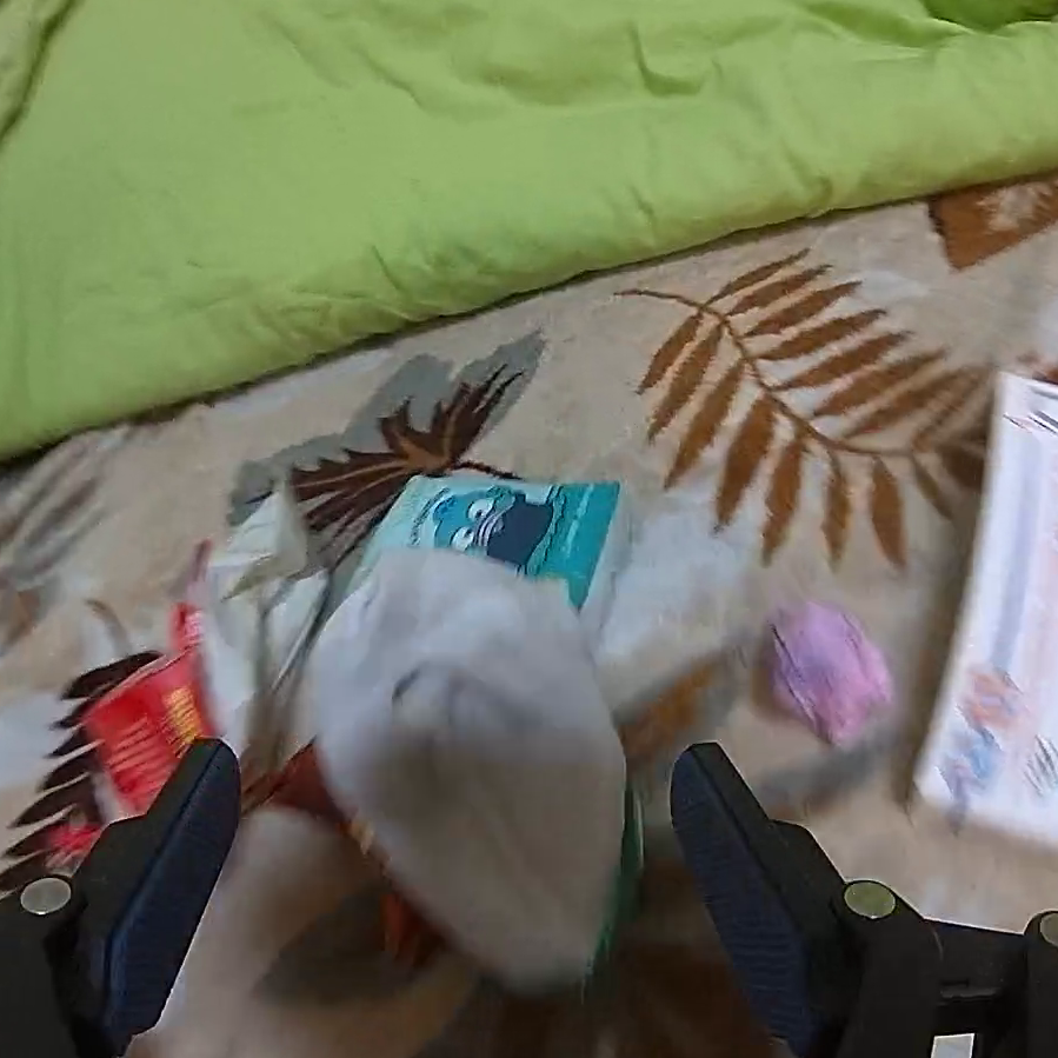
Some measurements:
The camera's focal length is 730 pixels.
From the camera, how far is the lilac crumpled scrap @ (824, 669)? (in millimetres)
143 mm.
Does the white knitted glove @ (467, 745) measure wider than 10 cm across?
Nope.
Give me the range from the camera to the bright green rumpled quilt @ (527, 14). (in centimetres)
28.7 cm.
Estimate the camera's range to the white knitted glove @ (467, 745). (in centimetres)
14.2 cm.
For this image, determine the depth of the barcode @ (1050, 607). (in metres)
0.122 m.
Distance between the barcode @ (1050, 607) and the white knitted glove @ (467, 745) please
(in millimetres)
136 mm.
